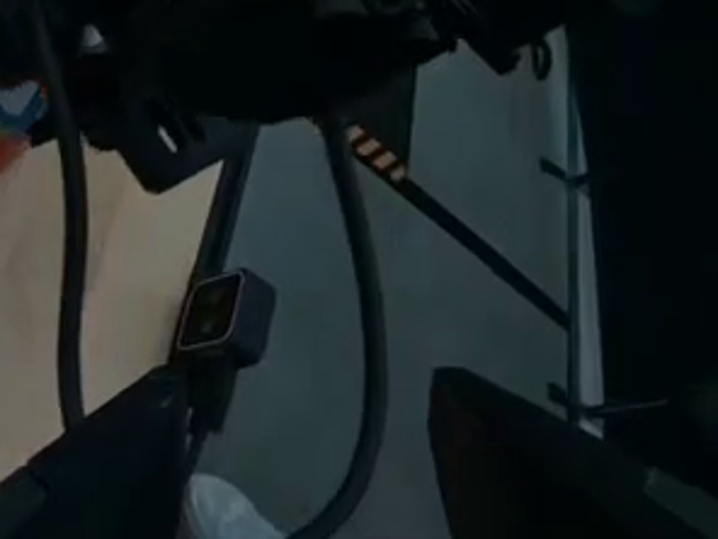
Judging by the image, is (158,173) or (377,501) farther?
(377,501)

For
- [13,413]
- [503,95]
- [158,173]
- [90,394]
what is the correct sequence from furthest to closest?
[503,95]
[90,394]
[13,413]
[158,173]

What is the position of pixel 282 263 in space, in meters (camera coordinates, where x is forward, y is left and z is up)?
(1.716, 0.171, 0.013)

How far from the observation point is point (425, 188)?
2250 mm

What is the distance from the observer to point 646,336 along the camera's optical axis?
7.818ft

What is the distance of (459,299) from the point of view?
2.21 meters

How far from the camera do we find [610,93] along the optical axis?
9.657ft

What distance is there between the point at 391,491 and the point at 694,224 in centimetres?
125.4

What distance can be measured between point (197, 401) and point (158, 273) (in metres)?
0.08

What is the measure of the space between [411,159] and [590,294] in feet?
2.63

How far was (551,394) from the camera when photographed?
2.41m

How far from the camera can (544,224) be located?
8.900 feet

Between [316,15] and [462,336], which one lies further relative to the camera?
[462,336]

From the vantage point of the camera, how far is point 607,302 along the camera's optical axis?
8.353 ft

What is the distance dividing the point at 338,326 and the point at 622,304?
108.1 cm

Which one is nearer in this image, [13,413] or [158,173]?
[158,173]

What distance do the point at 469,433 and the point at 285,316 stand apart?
159.3 cm

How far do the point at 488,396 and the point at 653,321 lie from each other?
2.43m

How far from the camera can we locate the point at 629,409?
2308mm

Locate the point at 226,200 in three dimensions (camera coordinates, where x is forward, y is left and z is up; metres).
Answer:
(0.495, 0.085, 0.044)

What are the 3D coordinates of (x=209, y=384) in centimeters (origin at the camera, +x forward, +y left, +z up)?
(40.7, 7.9, -6.1)

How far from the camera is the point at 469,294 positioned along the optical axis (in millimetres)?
2250

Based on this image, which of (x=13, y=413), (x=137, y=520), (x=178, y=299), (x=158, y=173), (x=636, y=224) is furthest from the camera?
(x=636, y=224)
